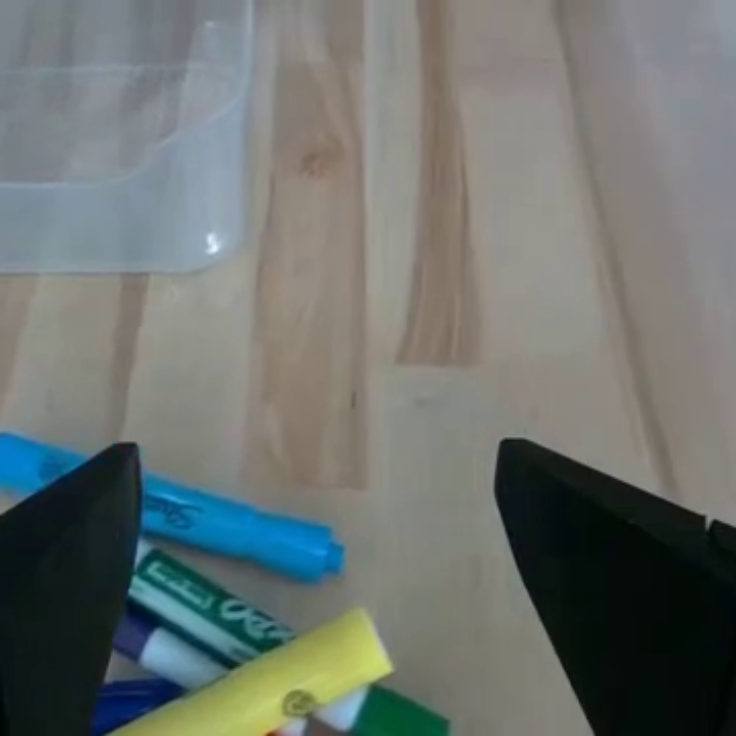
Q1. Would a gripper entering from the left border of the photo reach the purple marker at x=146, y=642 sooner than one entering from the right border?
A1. yes

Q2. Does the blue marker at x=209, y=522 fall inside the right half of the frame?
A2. no

